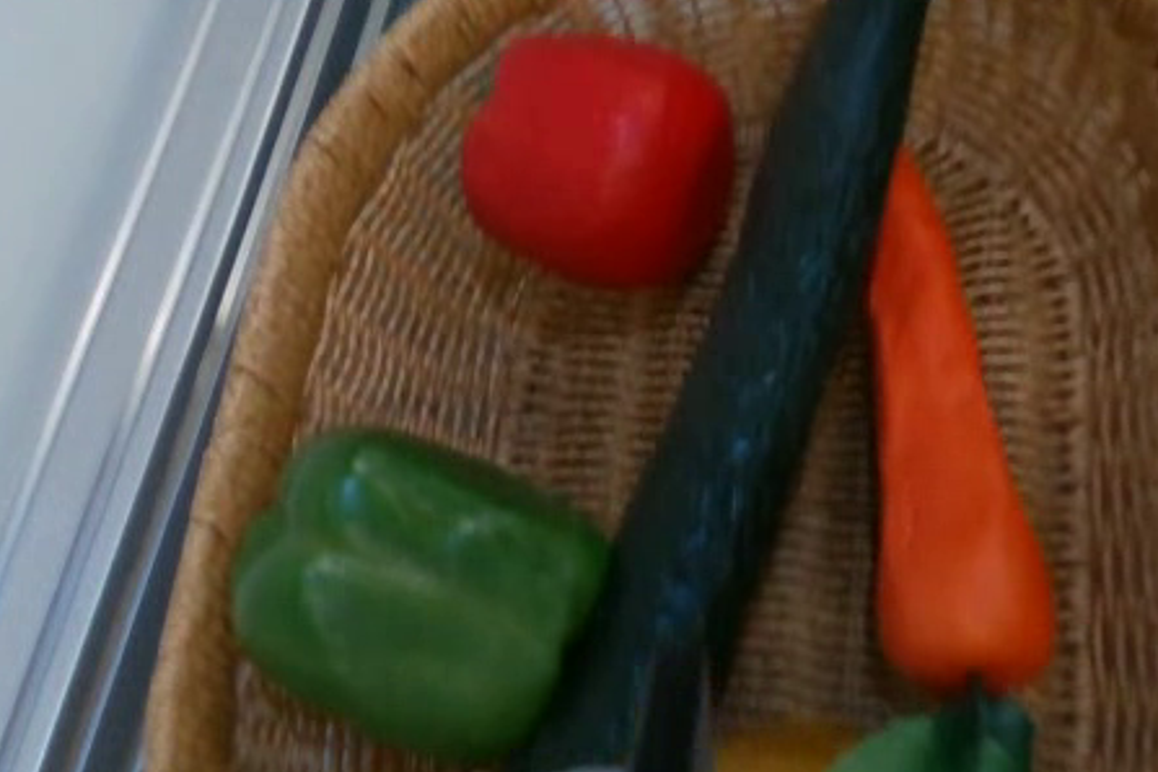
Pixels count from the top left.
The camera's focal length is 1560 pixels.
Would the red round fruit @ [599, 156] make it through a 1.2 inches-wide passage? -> no
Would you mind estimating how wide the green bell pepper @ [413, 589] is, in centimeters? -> 8
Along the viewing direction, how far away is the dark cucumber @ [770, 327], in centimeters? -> 40
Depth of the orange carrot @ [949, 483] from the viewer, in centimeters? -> 38
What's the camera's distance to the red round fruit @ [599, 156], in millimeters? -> 417
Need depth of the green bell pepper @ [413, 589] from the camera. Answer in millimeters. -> 363
